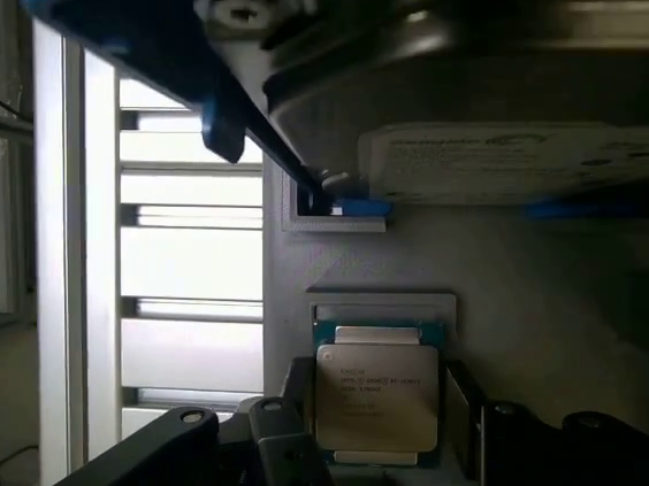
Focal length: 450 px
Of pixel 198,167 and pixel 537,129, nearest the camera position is pixel 537,129.
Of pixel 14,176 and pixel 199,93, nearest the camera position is pixel 199,93.
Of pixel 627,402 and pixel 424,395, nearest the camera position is pixel 424,395.
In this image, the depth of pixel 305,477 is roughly 77 mm.
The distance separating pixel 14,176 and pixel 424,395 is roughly 1076 mm.
